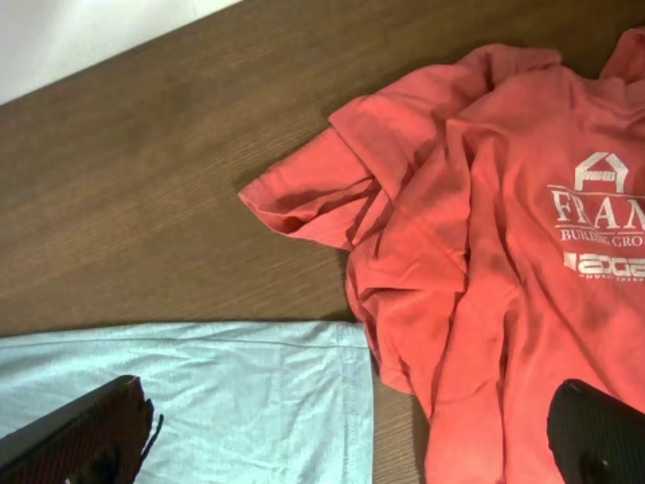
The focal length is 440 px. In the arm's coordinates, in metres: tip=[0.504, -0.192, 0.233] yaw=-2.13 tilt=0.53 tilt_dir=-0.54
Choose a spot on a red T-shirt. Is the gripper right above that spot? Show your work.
Red T-shirt: at (547, 203)
Going straight down, the gripper lands at: (352, 318)
Error right in the picture ≈ 0.137 m
Error up in the picture ≈ 0.083 m
Picture right, in the arm's axes = (cos(yaw), sin(yaw)) = (cos(-2.13), sin(-2.13)) = (-0.531, -0.848)
Picture up, in the arm's axes = (-sin(yaw), cos(yaw)) = (0.848, -0.531)
Move = error right · picture right + error up · picture up = 0.137 · (-0.531, -0.848) + 0.083 · (0.848, -0.531) = (-0.002, -0.160) m
Target = tip + move = (0.504, -0.192) + (-0.002, -0.160) = (0.502, -0.352) m
Distance to move = √((-0.002)² + (-0.160)²) = 0.160 m
Lined up (within 0.02 m)? 0.160 ≥ 0.02, so no
